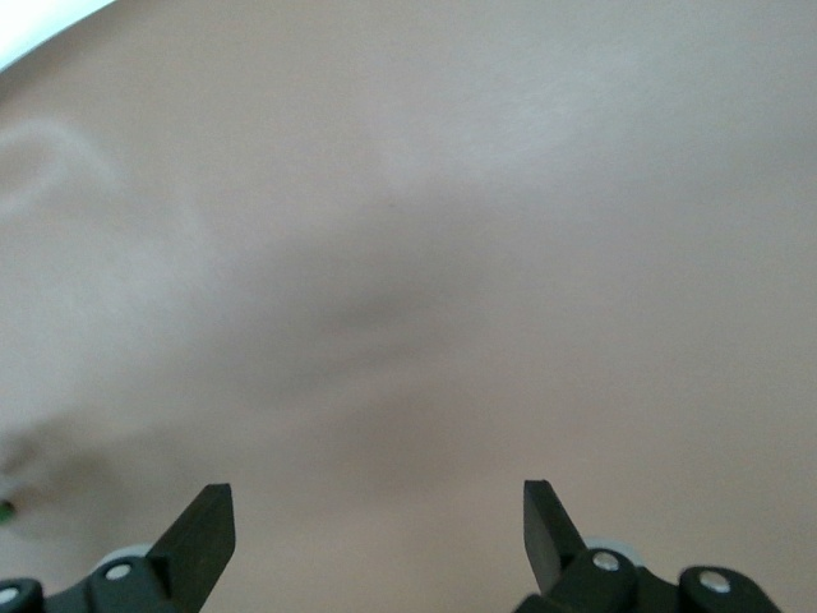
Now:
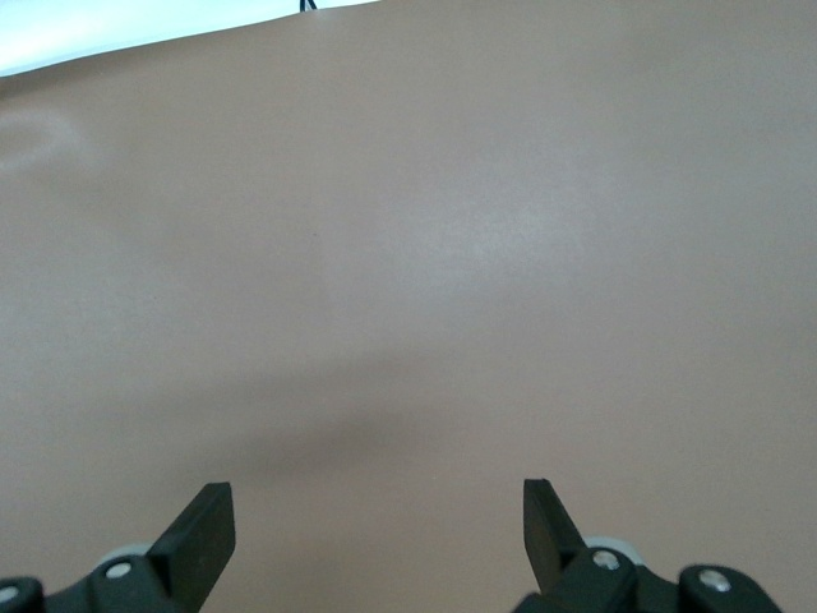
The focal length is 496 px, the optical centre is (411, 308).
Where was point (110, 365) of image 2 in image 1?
[198, 395]
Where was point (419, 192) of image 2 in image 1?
[515, 124]
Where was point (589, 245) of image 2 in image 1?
[759, 151]
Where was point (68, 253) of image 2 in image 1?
[117, 283]
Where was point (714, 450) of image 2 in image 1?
out of view
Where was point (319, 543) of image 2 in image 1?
[461, 538]
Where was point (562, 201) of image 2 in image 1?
[717, 96]
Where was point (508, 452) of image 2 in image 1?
[666, 421]
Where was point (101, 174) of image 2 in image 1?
[123, 184]
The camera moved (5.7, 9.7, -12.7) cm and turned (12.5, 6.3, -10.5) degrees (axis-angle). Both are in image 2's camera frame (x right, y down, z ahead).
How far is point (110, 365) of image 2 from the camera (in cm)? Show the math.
In image 1: (198, 395)
Lens distortion: small
Corrected for the turn = (198, 395) rotated by (-12.5, -6.3, 10.5) degrees = (90, 469)
Parallax in y = 469 - 365 = 104 px
Pixels from centre = 469 - 308 = 161 px
Depth = (focal length * move down - pixels from centre * move ahead) / parallax = (496 * 9.7 - 161 * (-12.7)) / 104 = (4811.2 - (-2044.7)) / 104 = 6855.9 / 104 = 65.9 cm
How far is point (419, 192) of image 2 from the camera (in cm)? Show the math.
In image 1: (515, 124)
Lens distortion: small
Corrected for the turn = (515, 124) rotated by (-12.5, -6.3, 10.5) degrees = (475, 257)
Parallax in y = 257 - 192 = 65 px
Pixels from centre = 257 - 308 = -51 px
Depth = (focal length * move down - pixels from centre * move ahead) / parallax = (496 * 9.7 - (-51) * (-12.7)) / 65 = (4811.2 - 647.7) / 65 = 4163.5 / 65 = 64.1 cm
